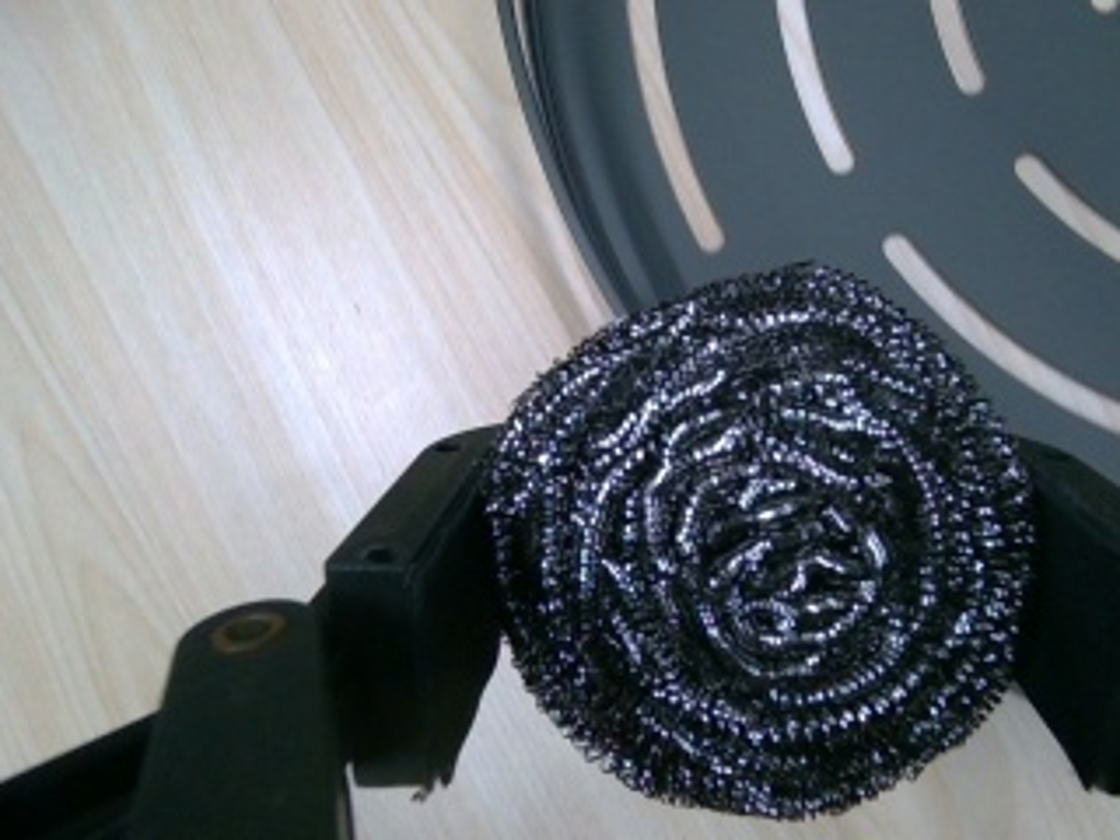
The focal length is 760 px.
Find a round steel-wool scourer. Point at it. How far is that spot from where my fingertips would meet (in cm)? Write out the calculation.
Where the fingertips would meet: at (724, 464), depth ≈ 11.2 cm
Round steel-wool scourer: at (761, 491), depth ≈ 7.4 cm
Forward = object depth - fingertip depth = 7.4 - 11.2 = -3.8 cm
Right of the fingertips ≈ 0.1 cm
Down from the fingertips ≈ 0.0 cm
Distance = sqrt(forward^2 + right^2 + down^2) = sqrt((-3.8)^2 + 0.1^2 + 0.0^2) = 3.8 cm
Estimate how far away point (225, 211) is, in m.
0.214
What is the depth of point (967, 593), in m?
0.077
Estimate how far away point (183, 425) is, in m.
0.212
